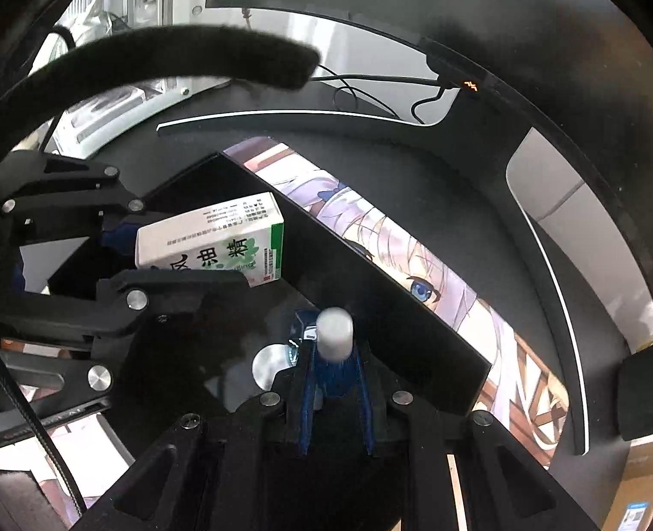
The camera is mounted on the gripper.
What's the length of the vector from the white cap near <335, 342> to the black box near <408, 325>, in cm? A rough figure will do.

4 centimetres

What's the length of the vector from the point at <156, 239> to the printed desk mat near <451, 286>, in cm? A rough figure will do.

20 centimetres

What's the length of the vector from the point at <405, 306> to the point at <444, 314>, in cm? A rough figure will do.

10 centimetres

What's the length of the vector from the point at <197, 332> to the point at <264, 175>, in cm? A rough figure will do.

15 centimetres

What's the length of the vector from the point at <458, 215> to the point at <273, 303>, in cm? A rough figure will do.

21 centimetres

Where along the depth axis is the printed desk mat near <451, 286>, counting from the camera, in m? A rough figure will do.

0.20 metres

